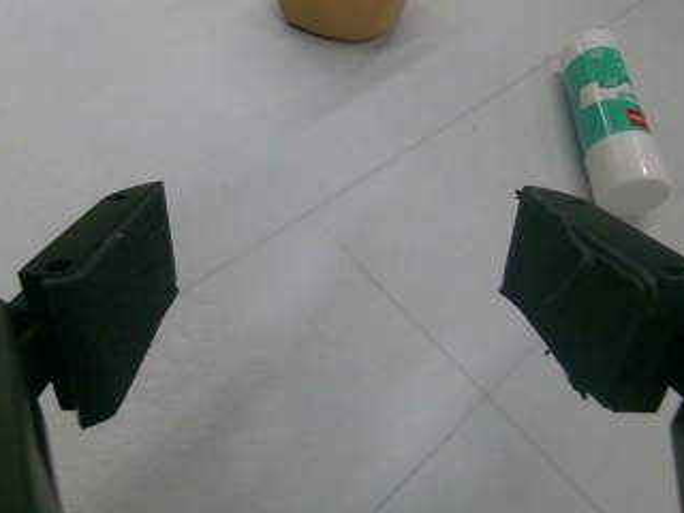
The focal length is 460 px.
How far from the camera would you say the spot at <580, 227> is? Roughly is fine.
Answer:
9 cm.
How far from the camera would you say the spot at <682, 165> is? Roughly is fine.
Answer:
22 cm.
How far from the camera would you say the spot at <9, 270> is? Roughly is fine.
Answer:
15 cm.
